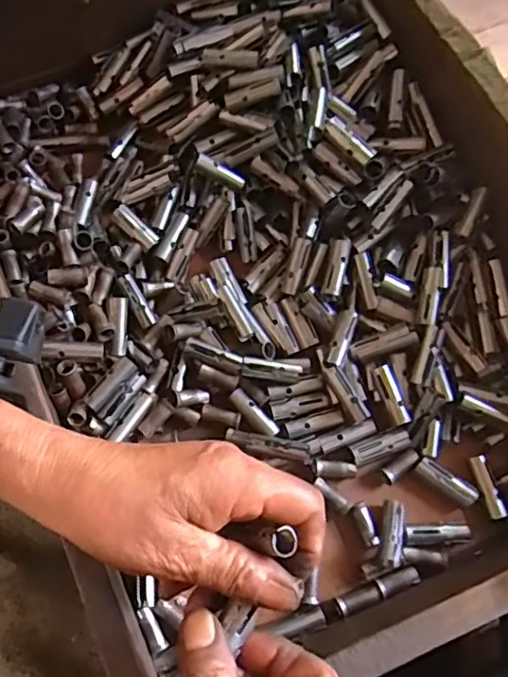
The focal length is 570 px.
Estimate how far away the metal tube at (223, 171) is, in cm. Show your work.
Edge pixels: (196, 159), (244, 187)
Real span: about 3.7 cm
Span in pixels = sqrt((244 - 196)^2 + (187 - 159)^2) = 56 px
Distance = focal length * real span / span in pixels = 570 * 3.7 / 56 = 37.7 cm
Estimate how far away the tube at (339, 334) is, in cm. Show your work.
Edge pixels: (351, 308), (333, 366)
Real span: about 3.8 cm
Span in pixels = sqrt((351 - 333)^2 + (366 - 308)^2) = 61 px
Distance = focal length * real span / span in pixels = 570 * 3.8 / 61 = 35.5 cm
